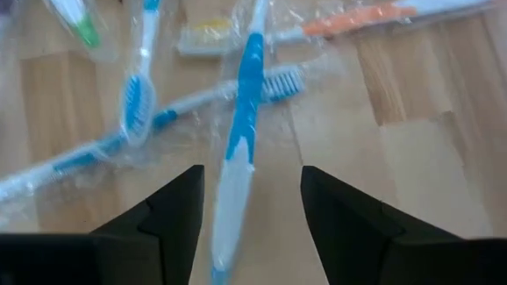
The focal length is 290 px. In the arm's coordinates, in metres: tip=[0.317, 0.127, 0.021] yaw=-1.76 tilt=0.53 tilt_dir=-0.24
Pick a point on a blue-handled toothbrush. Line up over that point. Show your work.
Blue-handled toothbrush: pixel (239, 136)
Spot straight below the gripper: (248, 176)
Gap right in the picture ≈ -0.003 m
Gap up in the picture ≈ 0.018 m
Picture right, in the arm's axes = (cos(yaw), sin(yaw)) = (cos(-1.76), sin(-1.76)) = (-0.188, -0.982)
Picture up, in the arm's axes = (-sin(yaw), cos(yaw)) = (0.982, -0.188)
Move = gap right × picture right + gap up × picture up = -0.003 × (-0.188, -0.982) + 0.018 × (0.982, -0.188) = (0.018, 0.000) m
Target = tip + move = (0.317, 0.127) + (0.018, 0.000) = (0.335, 0.127) m
Length of the move = √(0.018² + 0.000²) = 0.018 m
Already lined up (within 0.02 m)? 0.018 < 0.02, so yes
